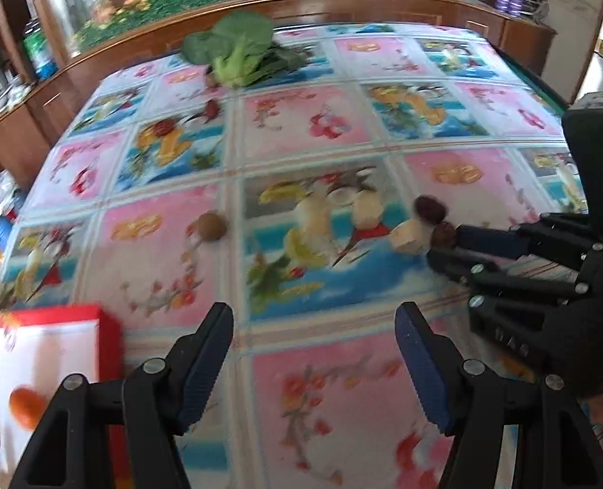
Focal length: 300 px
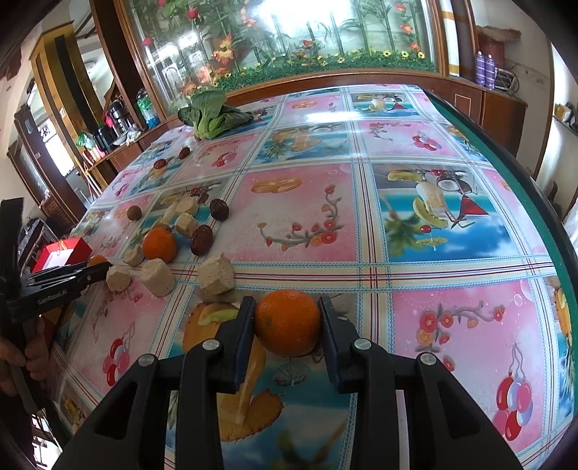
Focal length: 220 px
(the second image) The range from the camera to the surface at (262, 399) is ten centimetres.
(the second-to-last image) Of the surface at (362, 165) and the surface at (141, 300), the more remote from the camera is the surface at (362, 165).
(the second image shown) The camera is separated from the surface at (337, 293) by thirteen centimetres.
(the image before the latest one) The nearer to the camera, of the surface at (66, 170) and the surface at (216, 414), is the surface at (216, 414).
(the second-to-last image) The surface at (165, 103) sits thirty-five centimetres from the camera.
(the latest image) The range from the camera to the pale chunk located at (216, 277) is fourteen centimetres.
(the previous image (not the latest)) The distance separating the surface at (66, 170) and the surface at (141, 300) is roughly twenty-four centimetres.
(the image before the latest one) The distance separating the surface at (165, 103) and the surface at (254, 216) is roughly twenty-six centimetres.
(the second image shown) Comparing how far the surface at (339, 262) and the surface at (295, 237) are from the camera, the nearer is the surface at (339, 262).
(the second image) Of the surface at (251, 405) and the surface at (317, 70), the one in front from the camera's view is the surface at (251, 405).
